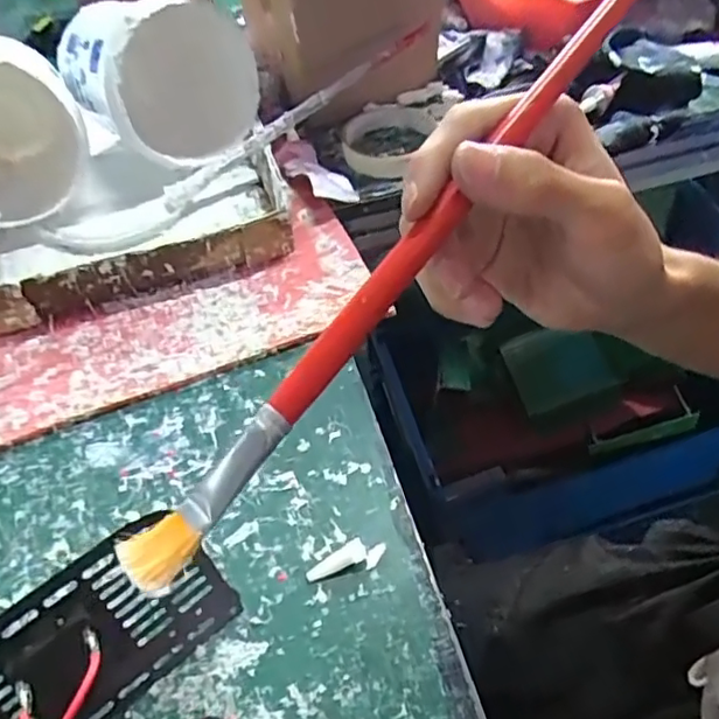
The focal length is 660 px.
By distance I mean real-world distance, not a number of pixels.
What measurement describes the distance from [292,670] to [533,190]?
0.795 ft

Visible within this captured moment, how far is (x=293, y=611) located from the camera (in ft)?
1.08

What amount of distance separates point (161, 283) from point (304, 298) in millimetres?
104

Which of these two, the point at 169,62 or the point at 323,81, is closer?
the point at 169,62

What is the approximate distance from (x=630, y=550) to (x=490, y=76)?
44.8 cm

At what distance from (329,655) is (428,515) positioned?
66.6cm

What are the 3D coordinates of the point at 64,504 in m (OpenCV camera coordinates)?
(-0.165, 0.082, 0.379)

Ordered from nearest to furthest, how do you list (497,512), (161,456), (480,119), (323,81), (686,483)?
(480,119) → (161,456) → (323,81) → (497,512) → (686,483)

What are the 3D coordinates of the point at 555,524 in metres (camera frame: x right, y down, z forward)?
(0.317, 0.266, 1.045)

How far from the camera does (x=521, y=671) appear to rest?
1.547 feet

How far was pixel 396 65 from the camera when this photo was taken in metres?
0.57

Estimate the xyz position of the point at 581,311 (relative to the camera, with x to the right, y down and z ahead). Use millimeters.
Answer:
(90, -20, 261)

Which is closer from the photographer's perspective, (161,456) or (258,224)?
(161,456)

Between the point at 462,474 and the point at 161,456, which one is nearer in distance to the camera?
the point at 161,456

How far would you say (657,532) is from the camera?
503 millimetres

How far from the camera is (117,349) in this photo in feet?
1.46

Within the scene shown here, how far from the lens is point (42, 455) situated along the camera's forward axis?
401mm

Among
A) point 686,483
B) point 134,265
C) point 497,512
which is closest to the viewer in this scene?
point 134,265

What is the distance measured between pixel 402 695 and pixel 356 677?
0.073 feet

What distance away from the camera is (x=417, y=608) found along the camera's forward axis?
0.33 m

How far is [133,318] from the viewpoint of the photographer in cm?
46.4

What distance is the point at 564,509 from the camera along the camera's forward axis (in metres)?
1.00

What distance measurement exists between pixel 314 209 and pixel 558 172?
1.139ft
